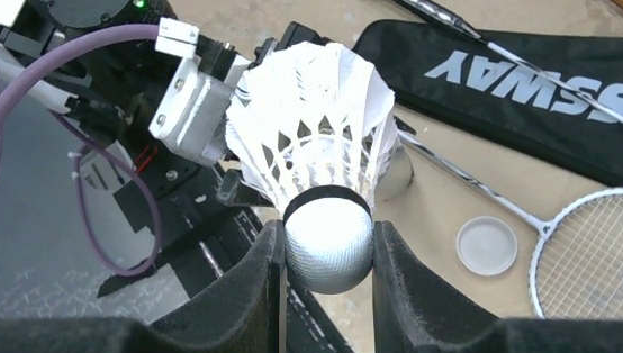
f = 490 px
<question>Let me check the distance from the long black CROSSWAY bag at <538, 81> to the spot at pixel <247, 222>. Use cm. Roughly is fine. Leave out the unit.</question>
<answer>39</answer>
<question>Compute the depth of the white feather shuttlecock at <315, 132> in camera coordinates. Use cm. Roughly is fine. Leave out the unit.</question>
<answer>16</answer>
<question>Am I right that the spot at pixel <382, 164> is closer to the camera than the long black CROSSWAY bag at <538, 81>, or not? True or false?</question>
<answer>true</answer>
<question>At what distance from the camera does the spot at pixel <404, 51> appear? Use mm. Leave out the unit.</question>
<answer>617</answer>
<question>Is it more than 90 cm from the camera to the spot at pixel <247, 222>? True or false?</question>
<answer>false</answer>
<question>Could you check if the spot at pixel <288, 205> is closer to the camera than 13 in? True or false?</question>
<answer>true</answer>
